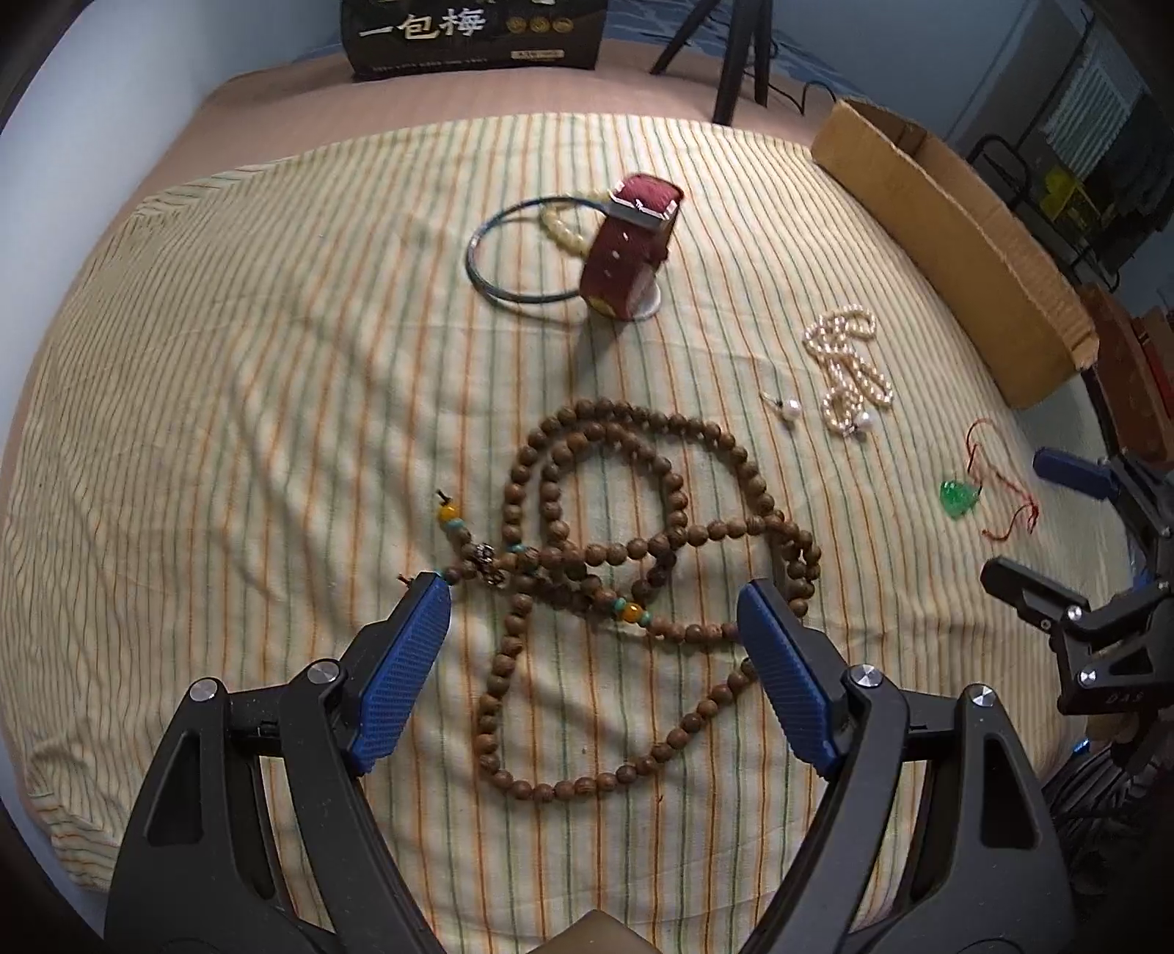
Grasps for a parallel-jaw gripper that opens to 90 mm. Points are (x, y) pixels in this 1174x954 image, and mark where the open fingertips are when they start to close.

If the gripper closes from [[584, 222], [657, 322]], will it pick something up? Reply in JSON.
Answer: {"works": true}

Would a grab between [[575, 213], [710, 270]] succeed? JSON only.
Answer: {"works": true}

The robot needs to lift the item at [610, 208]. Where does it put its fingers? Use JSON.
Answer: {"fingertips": [[572, 244], [679, 288]]}

